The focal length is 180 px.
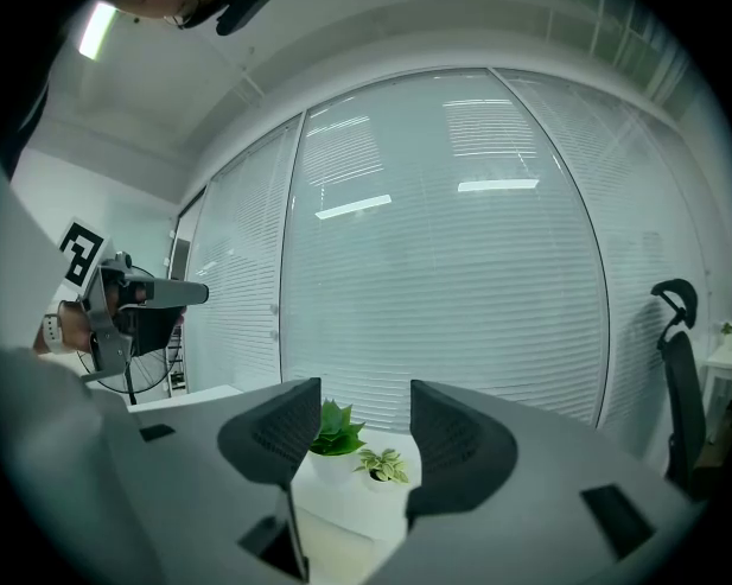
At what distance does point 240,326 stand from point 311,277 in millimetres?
457

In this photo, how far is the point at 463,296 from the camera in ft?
1.35

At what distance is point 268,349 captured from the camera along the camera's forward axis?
626 mm

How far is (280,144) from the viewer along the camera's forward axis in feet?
2.56

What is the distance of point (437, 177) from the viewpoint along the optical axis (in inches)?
18.24

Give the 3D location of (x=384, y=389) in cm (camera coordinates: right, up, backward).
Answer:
(5.1, -26.8, -45.7)

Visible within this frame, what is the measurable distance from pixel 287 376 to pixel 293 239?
0.50m

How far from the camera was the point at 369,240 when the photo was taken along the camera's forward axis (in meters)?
0.52

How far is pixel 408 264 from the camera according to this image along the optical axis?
471 mm

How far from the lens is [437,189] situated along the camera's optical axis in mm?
461

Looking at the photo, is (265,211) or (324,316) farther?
(265,211)

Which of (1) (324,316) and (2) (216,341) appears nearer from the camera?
(1) (324,316)

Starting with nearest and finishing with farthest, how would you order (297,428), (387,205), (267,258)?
(297,428) < (387,205) < (267,258)

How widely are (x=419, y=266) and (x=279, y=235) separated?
548 millimetres

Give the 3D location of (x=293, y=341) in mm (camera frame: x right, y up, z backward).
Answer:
(-249, -168, -585)

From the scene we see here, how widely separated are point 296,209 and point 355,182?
260mm

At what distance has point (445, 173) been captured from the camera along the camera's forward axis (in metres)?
0.46
